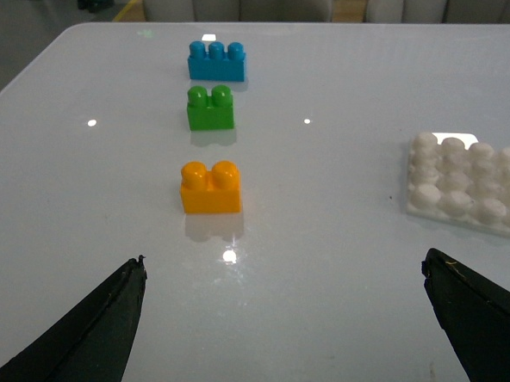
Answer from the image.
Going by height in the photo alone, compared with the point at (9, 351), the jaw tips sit higher.
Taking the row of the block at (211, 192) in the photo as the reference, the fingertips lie below it.
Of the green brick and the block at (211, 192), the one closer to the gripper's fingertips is the block.
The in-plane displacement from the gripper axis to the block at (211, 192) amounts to 1.6 inches left and 4.8 inches down.
